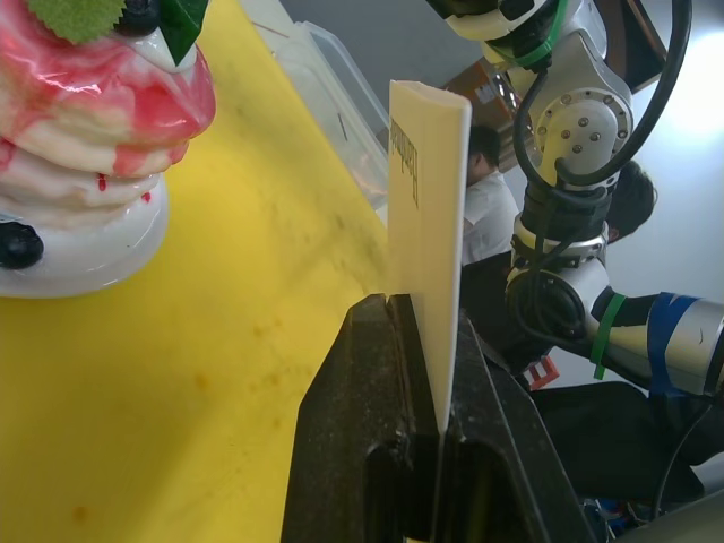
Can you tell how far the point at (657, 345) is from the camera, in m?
0.293

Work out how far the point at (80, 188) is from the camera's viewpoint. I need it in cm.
11.8

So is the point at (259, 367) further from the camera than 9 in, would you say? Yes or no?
no

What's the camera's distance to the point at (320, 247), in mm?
270

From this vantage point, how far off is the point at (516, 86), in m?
0.266

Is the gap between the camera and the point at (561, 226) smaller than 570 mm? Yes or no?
yes

